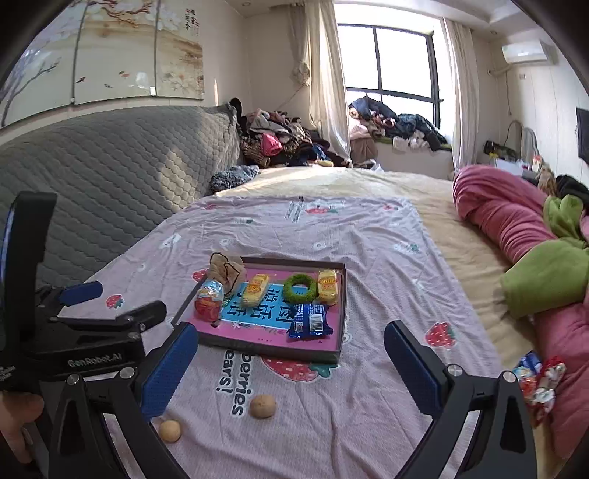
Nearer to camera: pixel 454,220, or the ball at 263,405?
The ball at 263,405 is closer to the camera.
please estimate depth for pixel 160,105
It's 99.9 centimetres away.
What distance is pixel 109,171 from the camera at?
That's 61.1 centimetres.
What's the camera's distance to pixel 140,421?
4.2 centimetres from the camera.
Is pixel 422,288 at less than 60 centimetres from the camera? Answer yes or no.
yes
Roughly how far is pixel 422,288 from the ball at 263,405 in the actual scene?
roughly 38.5 centimetres
